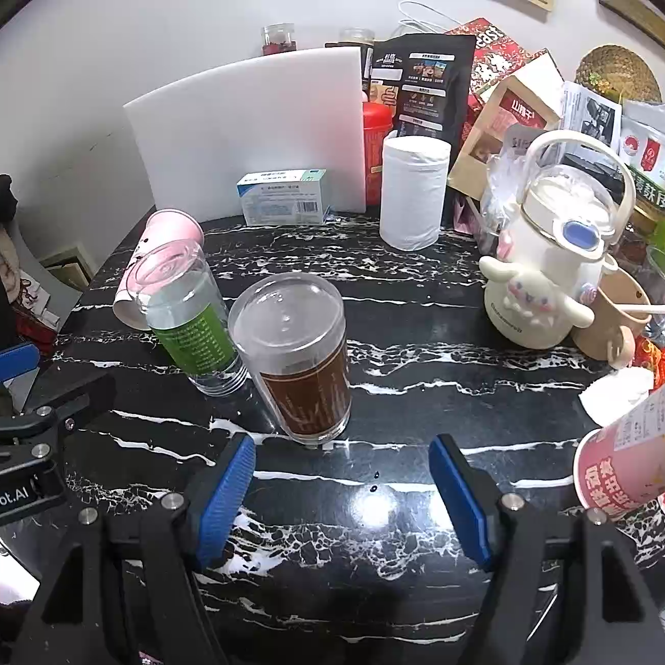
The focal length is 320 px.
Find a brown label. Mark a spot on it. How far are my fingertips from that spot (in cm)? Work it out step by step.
Where the fingertips would meet: pixel (343, 439), depth: about 12.9 cm
Brown label: pixel (313, 400), depth: about 17.8 cm
Forward = object depth - fingertip depth = 17.8 - 12.9 = 4.9 cm
Right of the fingertips: about -1.7 cm
Down from the fingertips: about -0.9 cm
Total distance = sqrt(forward^2 + right^2 + down^2) = sqrt(4.9^2 + (-1.7)^2 + (-0.9)^2) = 5.3 cm
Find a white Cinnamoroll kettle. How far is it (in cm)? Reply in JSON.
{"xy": [552, 259], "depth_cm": 19.2}
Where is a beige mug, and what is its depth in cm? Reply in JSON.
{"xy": [608, 338], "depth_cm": 22.9}
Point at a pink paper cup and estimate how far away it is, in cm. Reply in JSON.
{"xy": [165, 227], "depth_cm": 32.0}
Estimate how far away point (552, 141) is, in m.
0.148
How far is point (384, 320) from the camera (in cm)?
31.2
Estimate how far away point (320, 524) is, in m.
0.204
